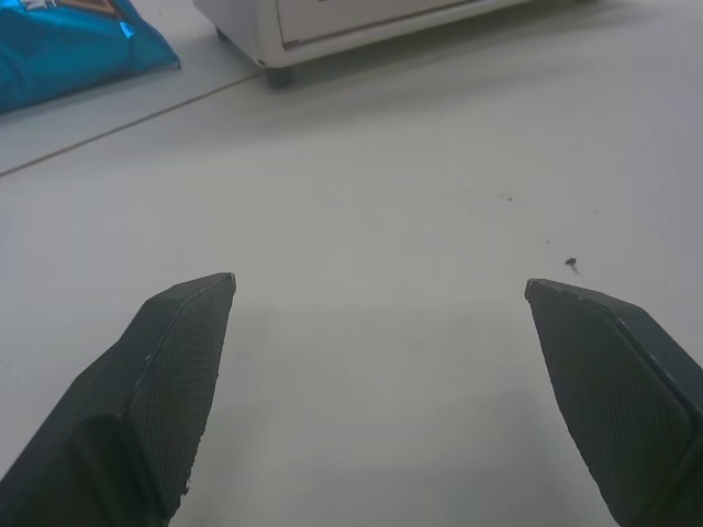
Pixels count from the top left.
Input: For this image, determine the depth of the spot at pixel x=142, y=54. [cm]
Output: 28.6 cm
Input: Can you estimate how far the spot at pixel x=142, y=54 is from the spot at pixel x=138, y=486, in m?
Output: 0.303 m
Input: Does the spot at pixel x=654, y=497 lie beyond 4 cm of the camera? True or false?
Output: True
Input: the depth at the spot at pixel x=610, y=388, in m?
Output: 0.071 m
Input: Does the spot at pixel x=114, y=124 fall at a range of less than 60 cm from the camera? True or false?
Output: True
